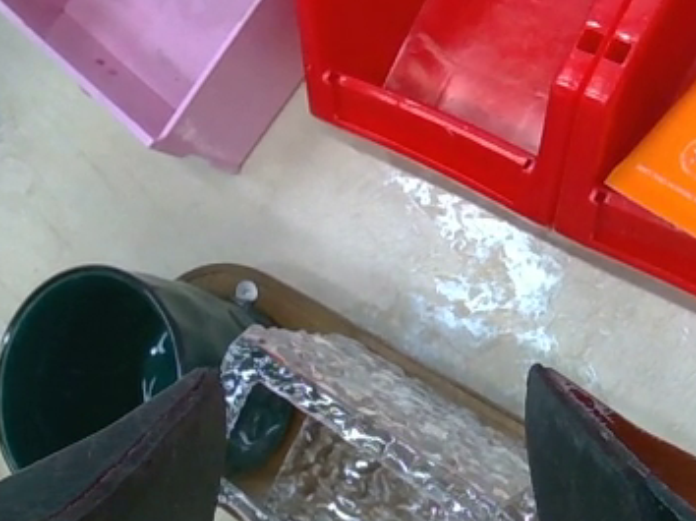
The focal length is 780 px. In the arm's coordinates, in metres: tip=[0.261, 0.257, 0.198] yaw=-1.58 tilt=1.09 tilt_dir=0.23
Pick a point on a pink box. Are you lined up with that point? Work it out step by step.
Pink box: pixel (177, 34)
Spot straight below the gripper: (565, 402)
Gap right in the image ≈ -0.193 m
Gap up in the image ≈ 0.193 m
Image right, in the arm's axes = (cos(yaw), sin(yaw)) = (cos(-1.58), sin(-1.58)) = (-0.009, -1.000)
Image up, in the arm's axes = (-sin(yaw), cos(yaw)) = (1.000, -0.009)
Move = gap right × image right + gap up × image up = -0.193 × (-0.009, -1.000) + 0.193 × (1.000, -0.009) = (0.195, 0.191) m
New position = tip + move = (0.261, 0.257) + (0.195, 0.191) = (0.456, 0.448) m
Distance to move = √(0.195² + 0.191²) = 0.273 m
Lined up (within 0.02 m)? 0.273 ≥ 0.02, so no
